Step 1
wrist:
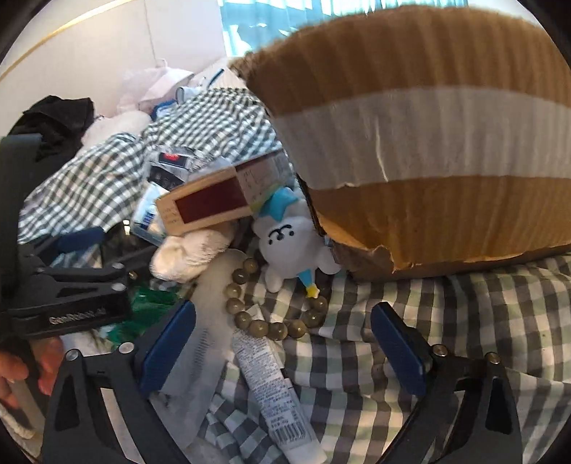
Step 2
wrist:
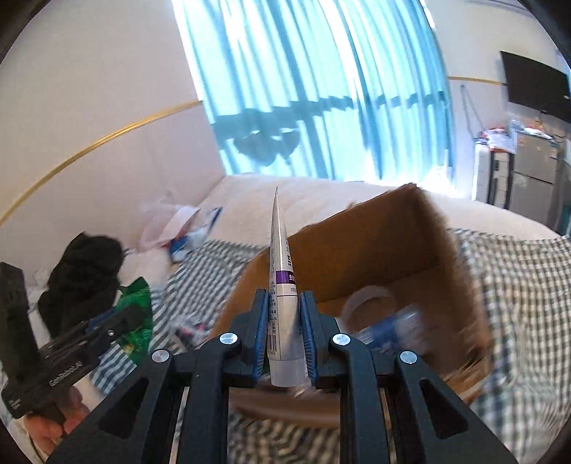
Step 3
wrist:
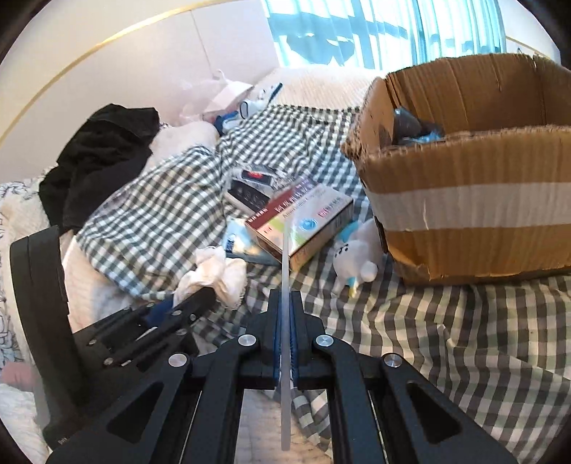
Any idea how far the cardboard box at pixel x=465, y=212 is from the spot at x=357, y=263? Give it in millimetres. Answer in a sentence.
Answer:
I'd say 106 millimetres.
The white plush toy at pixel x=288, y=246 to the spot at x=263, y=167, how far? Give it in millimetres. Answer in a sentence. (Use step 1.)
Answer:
I'd say 57 millimetres.
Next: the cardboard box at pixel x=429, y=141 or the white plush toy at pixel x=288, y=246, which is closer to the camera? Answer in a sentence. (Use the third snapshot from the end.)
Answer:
The cardboard box is closest.
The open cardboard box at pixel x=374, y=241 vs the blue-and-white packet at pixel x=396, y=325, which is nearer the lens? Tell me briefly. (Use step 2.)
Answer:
Going with the blue-and-white packet.
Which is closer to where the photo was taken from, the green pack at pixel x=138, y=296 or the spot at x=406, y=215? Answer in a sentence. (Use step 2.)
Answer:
It's the green pack at pixel x=138, y=296.
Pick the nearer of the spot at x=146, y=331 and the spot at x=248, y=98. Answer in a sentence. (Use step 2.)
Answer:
The spot at x=146, y=331 sits closer.
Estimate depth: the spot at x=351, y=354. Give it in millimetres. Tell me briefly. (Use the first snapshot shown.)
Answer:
Roughly 115 millimetres from the viewpoint.
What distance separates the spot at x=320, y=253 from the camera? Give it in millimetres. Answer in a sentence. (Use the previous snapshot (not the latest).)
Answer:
I'd estimate 330 millimetres.
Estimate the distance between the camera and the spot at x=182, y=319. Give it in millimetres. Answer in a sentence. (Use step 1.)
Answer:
The spot at x=182, y=319 sits about 90 millimetres away.
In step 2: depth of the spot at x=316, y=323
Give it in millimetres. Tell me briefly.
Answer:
Around 89 millimetres.
